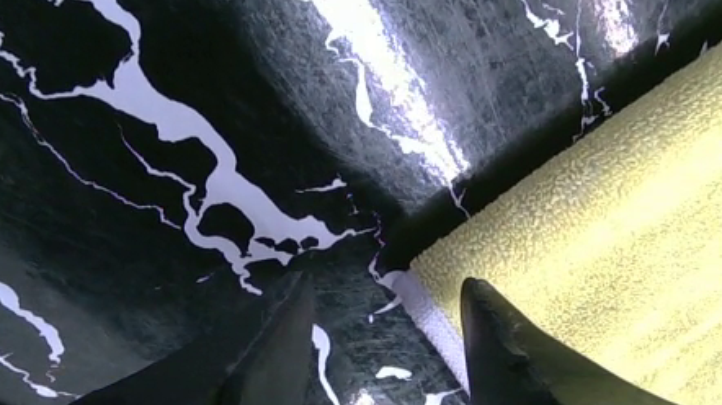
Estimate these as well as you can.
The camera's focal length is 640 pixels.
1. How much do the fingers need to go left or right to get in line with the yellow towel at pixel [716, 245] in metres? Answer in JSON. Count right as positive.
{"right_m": 0.100}
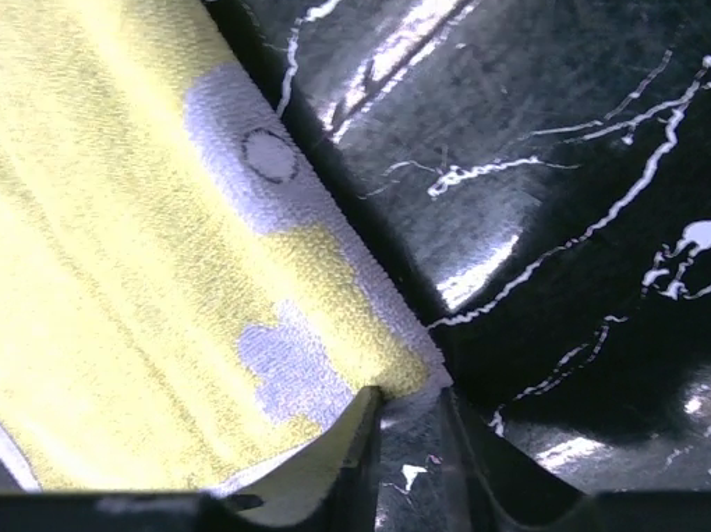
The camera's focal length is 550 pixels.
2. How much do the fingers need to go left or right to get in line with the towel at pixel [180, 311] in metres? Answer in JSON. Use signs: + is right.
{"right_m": -0.073}
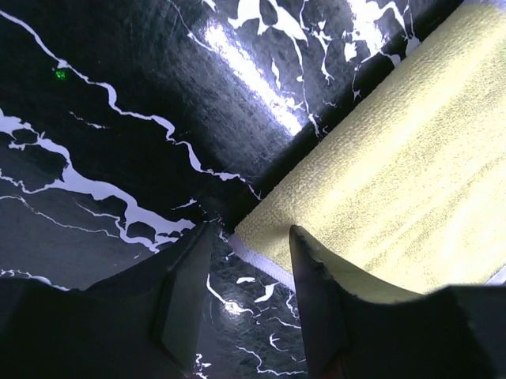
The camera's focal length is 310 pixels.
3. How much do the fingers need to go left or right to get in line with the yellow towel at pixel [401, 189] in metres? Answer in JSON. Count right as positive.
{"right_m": 0.083}
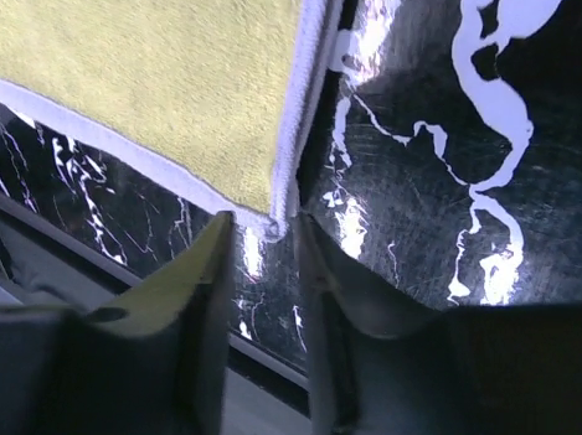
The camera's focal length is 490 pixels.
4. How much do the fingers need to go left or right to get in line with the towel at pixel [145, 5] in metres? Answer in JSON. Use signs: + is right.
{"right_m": -0.043}
